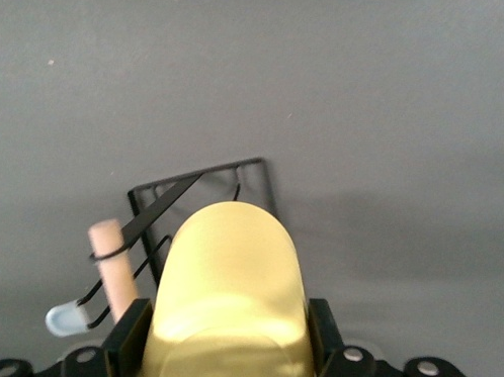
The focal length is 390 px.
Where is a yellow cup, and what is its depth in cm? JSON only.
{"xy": [228, 355], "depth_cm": 11.6}
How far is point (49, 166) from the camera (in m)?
0.376
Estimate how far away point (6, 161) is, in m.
0.379
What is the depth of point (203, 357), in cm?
11.6
